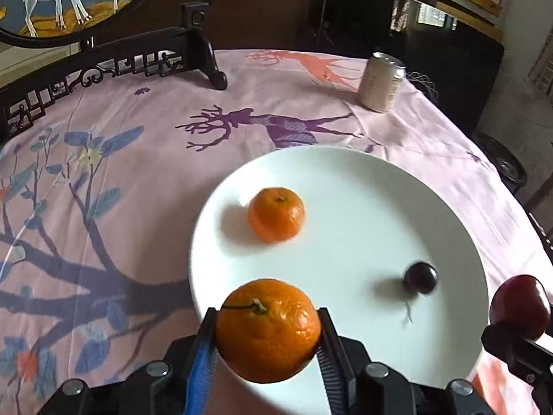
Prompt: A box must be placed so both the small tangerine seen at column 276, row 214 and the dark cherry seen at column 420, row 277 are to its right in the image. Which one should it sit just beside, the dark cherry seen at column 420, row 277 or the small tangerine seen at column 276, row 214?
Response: the small tangerine

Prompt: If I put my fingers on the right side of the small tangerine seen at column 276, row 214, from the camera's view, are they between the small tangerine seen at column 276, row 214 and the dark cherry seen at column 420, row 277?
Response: yes

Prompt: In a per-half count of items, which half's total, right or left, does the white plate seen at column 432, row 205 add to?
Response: right

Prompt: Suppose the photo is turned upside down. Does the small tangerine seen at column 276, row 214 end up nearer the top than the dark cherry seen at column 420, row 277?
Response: no

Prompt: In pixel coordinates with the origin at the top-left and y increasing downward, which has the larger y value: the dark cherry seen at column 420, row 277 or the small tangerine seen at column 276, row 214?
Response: the dark cherry

